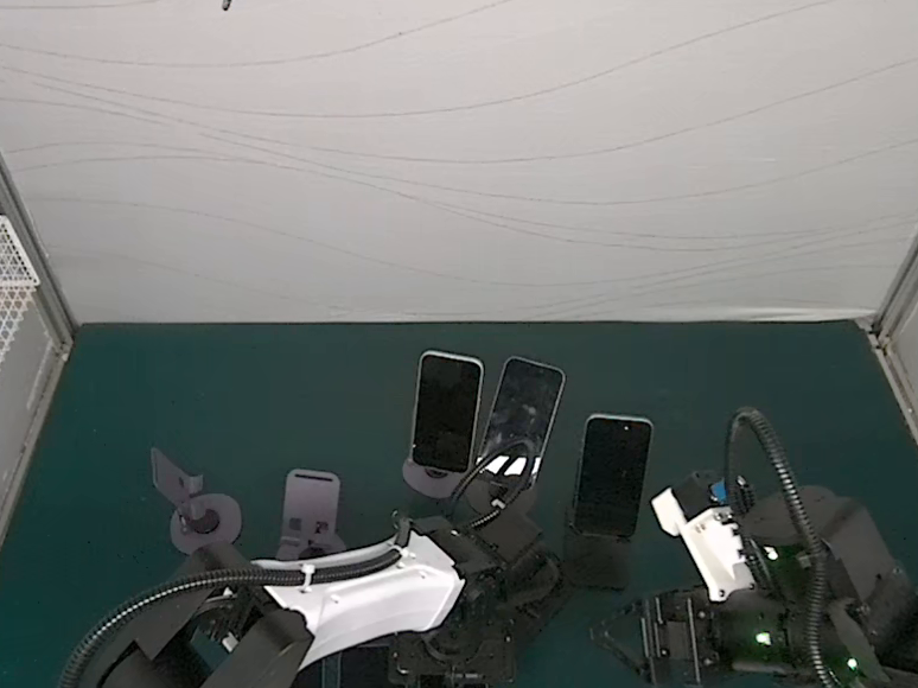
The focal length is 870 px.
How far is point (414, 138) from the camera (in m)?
1.031
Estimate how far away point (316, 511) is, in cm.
94.8
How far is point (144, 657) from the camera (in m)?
0.509
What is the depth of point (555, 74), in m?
0.978
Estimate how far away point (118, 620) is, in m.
0.468
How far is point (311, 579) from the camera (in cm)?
53.1
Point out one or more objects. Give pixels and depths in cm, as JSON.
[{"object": "teal phone on black stand", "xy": [617, 456], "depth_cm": 92.2}, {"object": "black folding phone stand", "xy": [517, 625], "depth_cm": 91.9}]
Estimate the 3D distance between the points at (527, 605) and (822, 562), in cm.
44.9
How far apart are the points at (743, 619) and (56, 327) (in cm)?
102.5
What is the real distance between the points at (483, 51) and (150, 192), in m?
0.454
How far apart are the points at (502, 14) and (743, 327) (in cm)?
60.9
